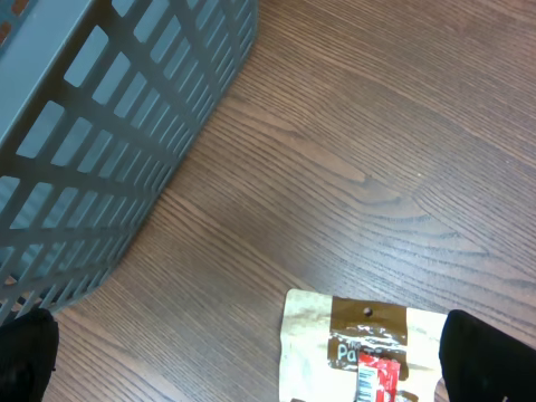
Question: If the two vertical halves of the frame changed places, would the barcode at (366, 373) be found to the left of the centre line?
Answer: yes

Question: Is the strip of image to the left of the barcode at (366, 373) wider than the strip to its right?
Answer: yes

